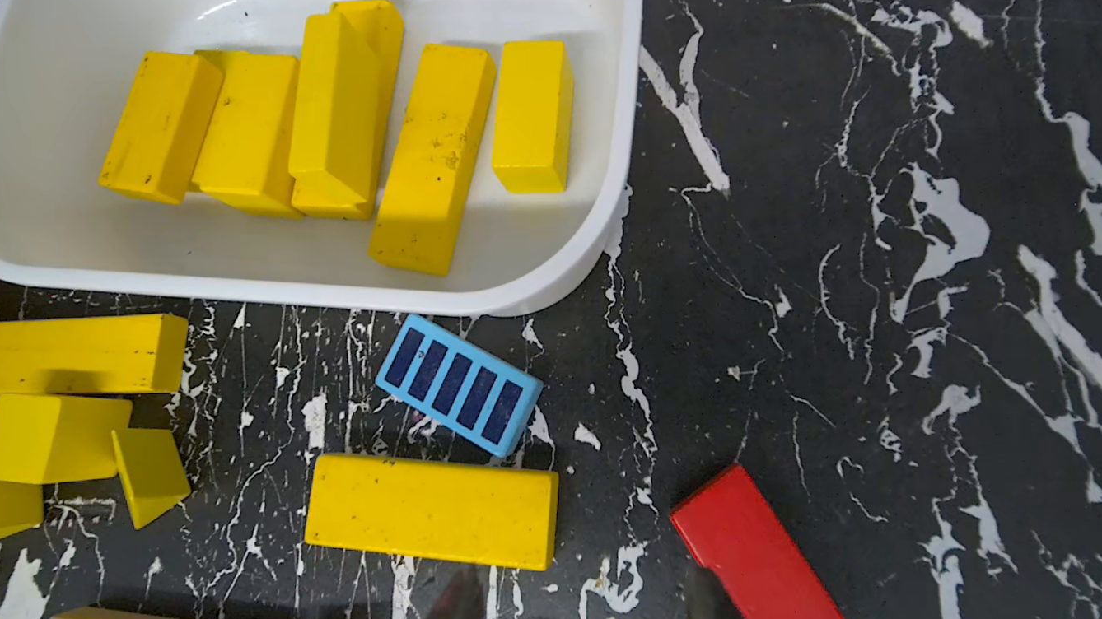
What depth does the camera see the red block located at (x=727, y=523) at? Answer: 18.2 centimetres
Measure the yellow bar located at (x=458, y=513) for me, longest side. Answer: 9.1 centimetres
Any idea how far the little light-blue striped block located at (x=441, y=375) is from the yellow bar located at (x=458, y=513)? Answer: 4.6 centimetres
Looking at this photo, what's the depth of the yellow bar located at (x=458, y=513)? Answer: 19.5 centimetres
